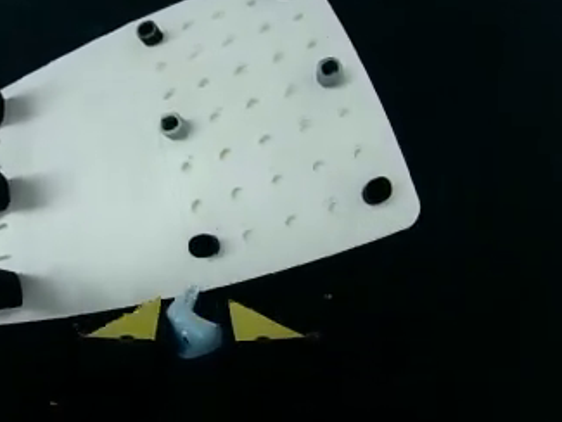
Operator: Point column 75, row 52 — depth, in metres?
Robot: 0.183 m
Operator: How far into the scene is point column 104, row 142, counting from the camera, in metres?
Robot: 0.174 m
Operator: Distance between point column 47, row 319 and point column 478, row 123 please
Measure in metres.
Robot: 0.257 m
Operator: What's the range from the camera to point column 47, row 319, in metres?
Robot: 0.169 m
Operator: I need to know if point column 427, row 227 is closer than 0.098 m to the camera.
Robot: no
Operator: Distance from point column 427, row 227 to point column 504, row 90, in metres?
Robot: 0.092 m
